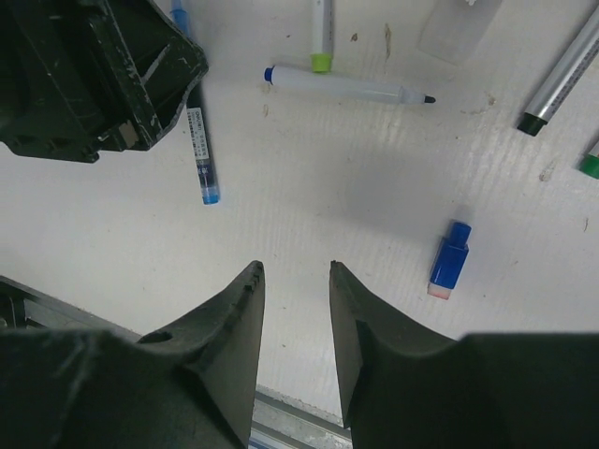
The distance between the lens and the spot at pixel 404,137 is 18.5 centimeters.
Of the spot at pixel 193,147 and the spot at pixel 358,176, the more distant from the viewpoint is the spot at pixel 193,147.
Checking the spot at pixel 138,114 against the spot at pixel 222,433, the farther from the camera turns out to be the spot at pixel 138,114.
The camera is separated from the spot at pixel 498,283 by 18.9 centimeters.
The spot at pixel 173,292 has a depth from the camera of 26.8 centimeters.
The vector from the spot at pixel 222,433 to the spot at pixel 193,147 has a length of 18.6 centimeters.
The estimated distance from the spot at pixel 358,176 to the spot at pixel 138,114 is 11.2 centimeters.
